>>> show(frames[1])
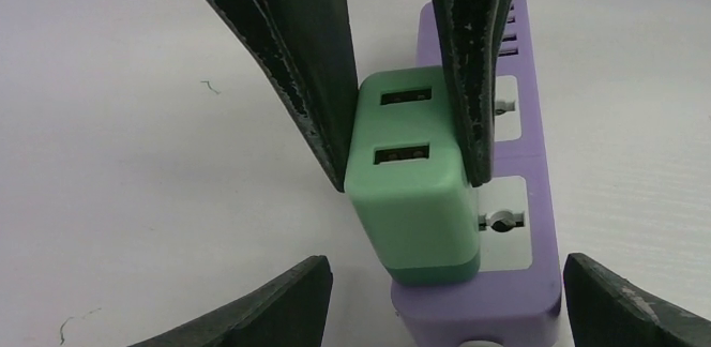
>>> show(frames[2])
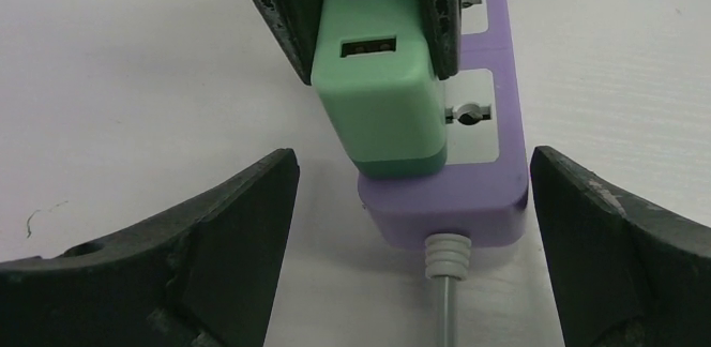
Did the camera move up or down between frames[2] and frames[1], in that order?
Up

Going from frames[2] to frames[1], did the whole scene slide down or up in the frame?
Down

